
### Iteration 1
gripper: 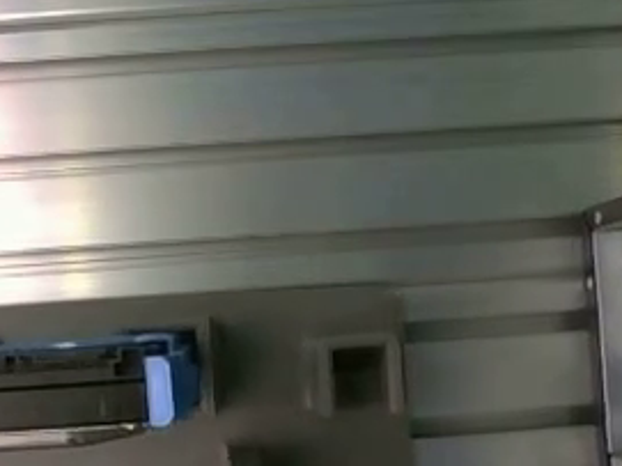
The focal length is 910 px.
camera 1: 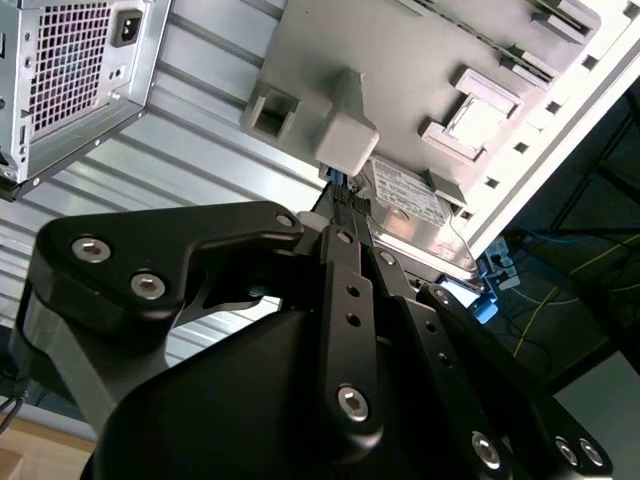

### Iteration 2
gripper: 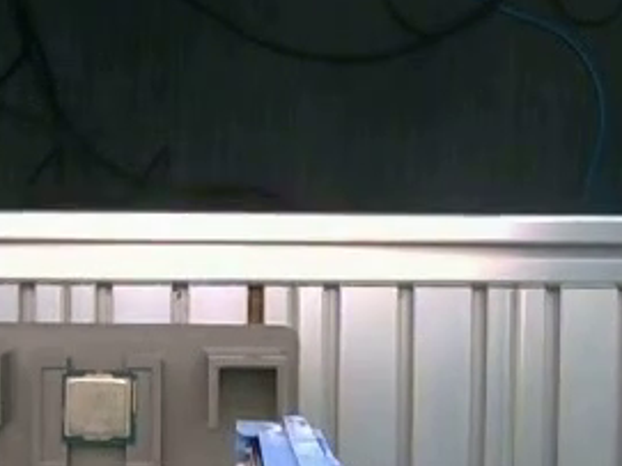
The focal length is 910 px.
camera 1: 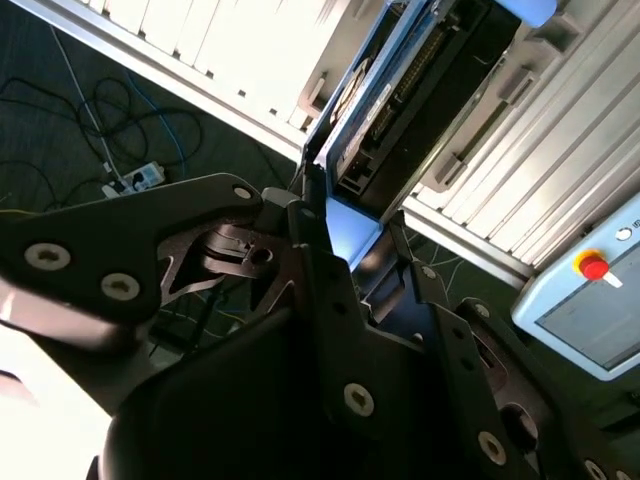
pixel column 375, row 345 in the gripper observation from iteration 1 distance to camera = 33.4 cm
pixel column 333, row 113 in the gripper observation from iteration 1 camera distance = 38.2 cm
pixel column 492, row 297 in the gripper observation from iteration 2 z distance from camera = 48.8 cm
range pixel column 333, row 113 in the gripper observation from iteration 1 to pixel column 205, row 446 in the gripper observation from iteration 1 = 14.6 cm
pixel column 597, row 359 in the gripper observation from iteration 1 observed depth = 38.2 cm
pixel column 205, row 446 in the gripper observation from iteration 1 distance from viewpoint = 35.7 cm
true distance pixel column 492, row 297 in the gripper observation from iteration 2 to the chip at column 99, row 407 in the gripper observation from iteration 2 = 21.2 cm
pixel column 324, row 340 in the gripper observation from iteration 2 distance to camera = 47.6 cm
